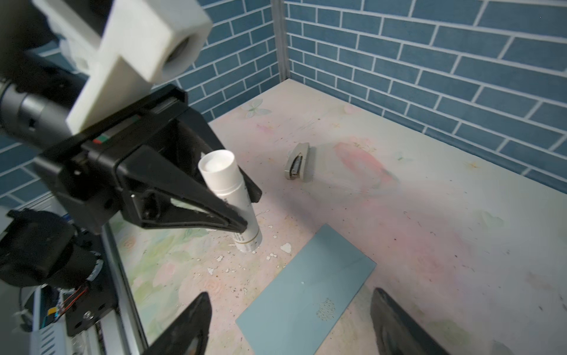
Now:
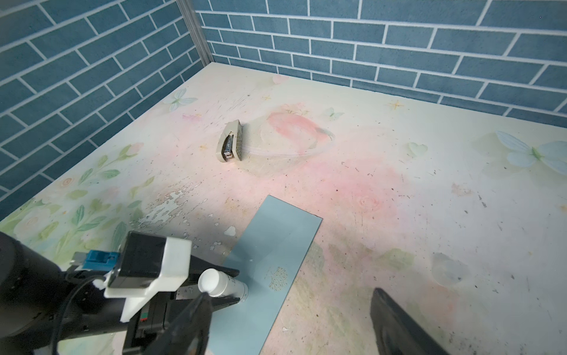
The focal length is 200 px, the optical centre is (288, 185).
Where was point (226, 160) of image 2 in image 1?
[291, 178]
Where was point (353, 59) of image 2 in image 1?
[434, 109]
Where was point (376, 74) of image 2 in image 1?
[456, 128]
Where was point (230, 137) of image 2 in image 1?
[299, 157]
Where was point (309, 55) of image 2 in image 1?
[387, 94]
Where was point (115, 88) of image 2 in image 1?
[208, 89]
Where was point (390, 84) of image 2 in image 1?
[470, 141]
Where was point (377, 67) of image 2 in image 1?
[459, 121]
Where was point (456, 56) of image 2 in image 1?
[559, 134]
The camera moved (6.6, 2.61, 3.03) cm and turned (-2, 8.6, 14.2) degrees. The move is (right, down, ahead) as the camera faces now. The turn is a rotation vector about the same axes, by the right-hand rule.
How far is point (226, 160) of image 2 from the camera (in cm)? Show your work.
Same point in image 1: (291, 178)
Lens distortion: small
Corrected for the turn = (291, 178) rotated by (2, -8.6, -14.2) degrees = (258, 174)
Shift in x = 258 - 226 = 32 px
Pixels from centre = 258 - 288 = -30 px
Depth = (focal length · move right - pixels from centre · move ahead) / shift = (200 · 6.6 - (-30) · 3.03) / 32 = (1320 - (-90.9)) / 32 = 1410.9 / 32 = 44.1 cm
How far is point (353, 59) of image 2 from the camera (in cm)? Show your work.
Same point in image 1: (434, 109)
Lens distortion: small, but non-square pixels can throw off triangulation
Estimated depth ≈ 51.3 cm
